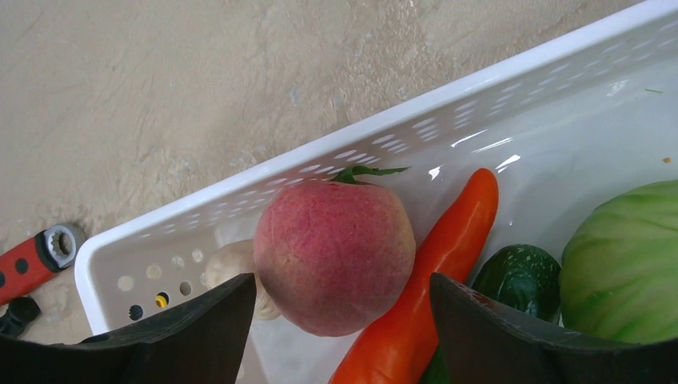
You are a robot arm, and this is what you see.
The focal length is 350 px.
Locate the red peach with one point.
<332, 264>

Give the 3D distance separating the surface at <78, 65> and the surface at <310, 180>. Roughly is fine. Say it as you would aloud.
twenty-two centimetres

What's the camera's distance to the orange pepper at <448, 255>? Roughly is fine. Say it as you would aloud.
sixteen centimetres

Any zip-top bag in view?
no

